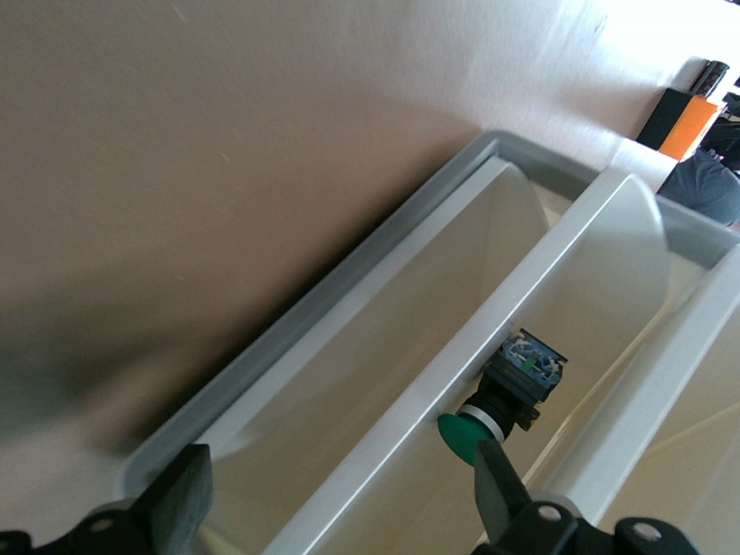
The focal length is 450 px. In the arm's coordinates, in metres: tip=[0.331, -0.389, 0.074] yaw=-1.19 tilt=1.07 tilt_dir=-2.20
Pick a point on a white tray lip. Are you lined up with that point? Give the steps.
White tray lip: pixel (463, 370)
Spot straight below the gripper: (345, 451)
Error right in the image: about 0.055 m
Error up in the image: about 0.003 m
Image right, in the arm's axes = (cos(yaw), sin(yaw)) = (cos(-1.19), sin(-1.19)) = (0.372, -0.928)
Image up, in the arm's axes = (-sin(yaw), cos(yaw)) = (0.928, 0.372)
Move = error right * image right + error up * image up = 0.055 * (0.372, -0.928) + 0.003 * (0.928, 0.372) = (0.023, -0.050) m
Goal = tip + move = (0.331, -0.389) + (0.023, -0.050) = (0.354, -0.439) m
Length of the move = sqrt(0.023^2 + (-0.050)^2) = 0.055 m
Lined up (within 0.02 m)? 0.055 >= 0.02, so no
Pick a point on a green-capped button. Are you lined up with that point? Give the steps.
Green-capped button: pixel (500, 407)
Spot straight below the gripper: (345, 451)
Error right in the image: about 0.081 m
Error up in the image: about -0.057 m (as if seen from straight overhead; perspective puts the point's pixel above the landing spot)
Image right, in the arm's axes = (cos(yaw), sin(yaw)) = (cos(-1.19), sin(-1.19)) = (0.372, -0.928)
Image up, in the arm's axes = (-sin(yaw), cos(yaw)) = (0.928, 0.372)
Move = error right * image right + error up * image up = 0.081 * (0.372, -0.928) + (-0.057) * (0.928, 0.372) = (-0.023, -0.096) m
Goal = tip + move = (0.331, -0.389) + (-0.023, -0.096) = (0.308, -0.485) m
Length of the move = sqrt((-0.023)^2 + (-0.096)^2) = 0.099 m
Lined up (within 0.02 m)? 0.099 >= 0.02, so no
